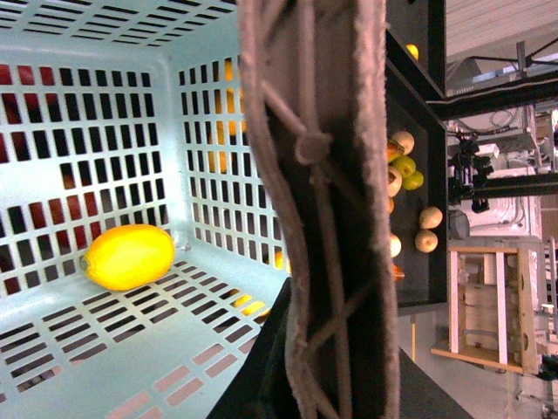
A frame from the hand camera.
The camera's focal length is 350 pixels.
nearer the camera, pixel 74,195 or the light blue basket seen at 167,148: Pixel 74,195.
